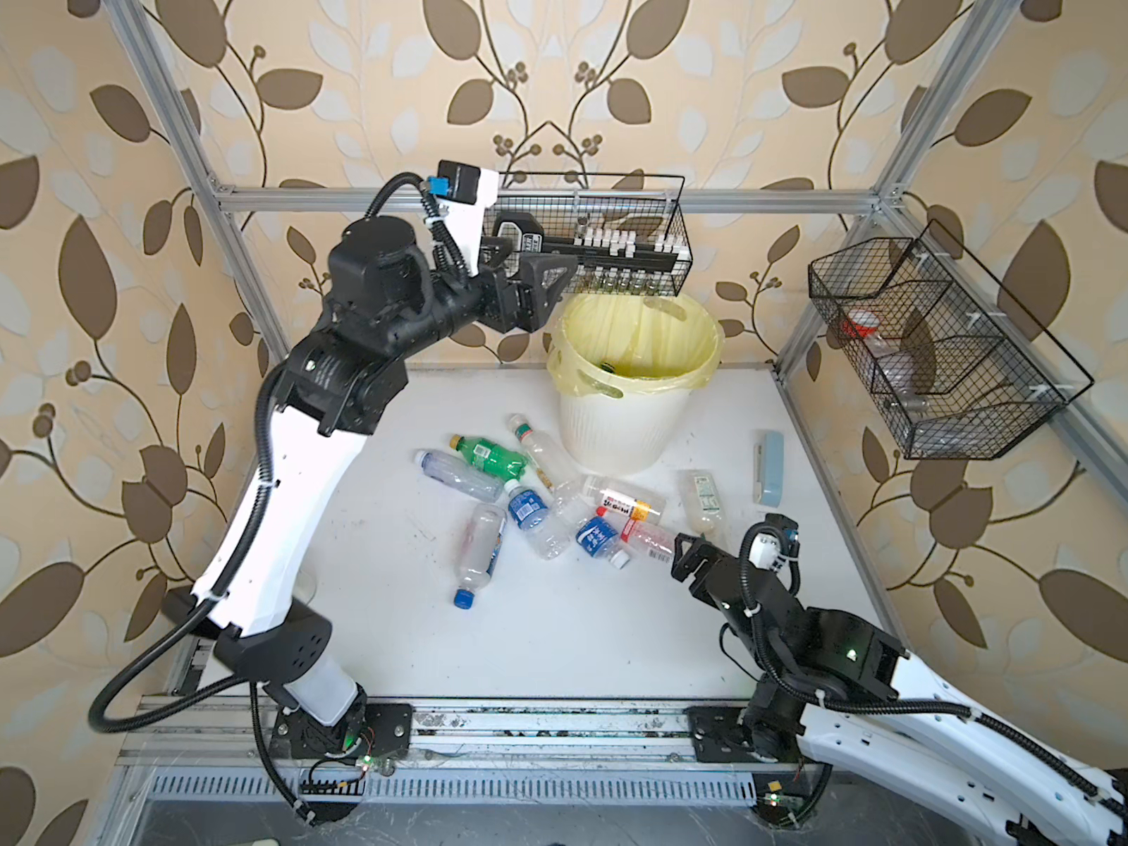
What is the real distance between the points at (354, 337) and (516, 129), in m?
0.604
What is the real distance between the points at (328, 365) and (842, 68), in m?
0.900
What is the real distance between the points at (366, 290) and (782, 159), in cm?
85.0
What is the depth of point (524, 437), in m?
1.049
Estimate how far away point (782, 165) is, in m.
0.897
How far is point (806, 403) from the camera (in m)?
1.201
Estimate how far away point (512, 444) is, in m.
1.076
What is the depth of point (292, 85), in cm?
81.2
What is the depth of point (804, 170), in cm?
90.4
